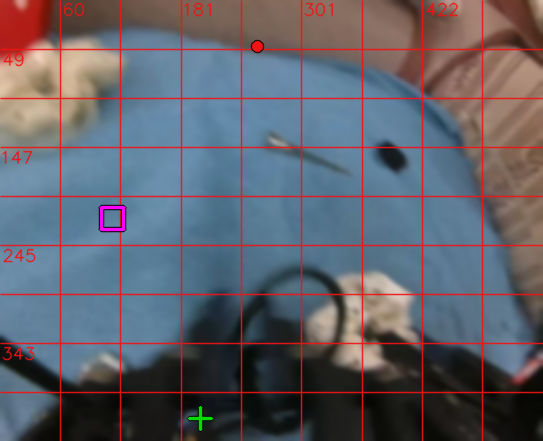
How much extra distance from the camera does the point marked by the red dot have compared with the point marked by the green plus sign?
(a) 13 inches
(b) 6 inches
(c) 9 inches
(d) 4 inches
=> (c)
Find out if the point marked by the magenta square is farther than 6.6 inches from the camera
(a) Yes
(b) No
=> (b)
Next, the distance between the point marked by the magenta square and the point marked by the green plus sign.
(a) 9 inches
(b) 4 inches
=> (b)
